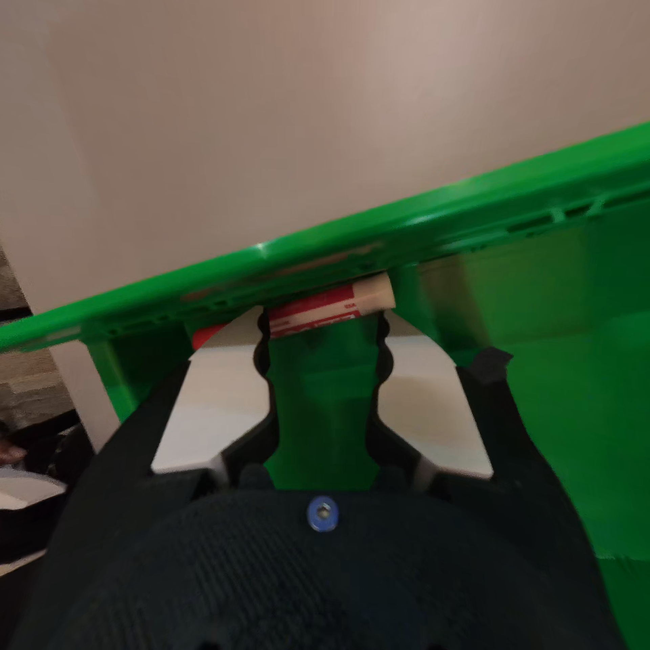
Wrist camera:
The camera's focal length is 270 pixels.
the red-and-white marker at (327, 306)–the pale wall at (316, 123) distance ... 9.2 cm.
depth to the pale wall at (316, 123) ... 13.6 cm.
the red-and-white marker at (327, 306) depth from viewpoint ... 13.3 cm.
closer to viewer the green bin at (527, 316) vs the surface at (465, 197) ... The surface at (465, 197).
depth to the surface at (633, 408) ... 13.1 cm.
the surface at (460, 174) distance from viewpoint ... 12.8 cm.
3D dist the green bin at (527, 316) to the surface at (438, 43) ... 12.8 cm.
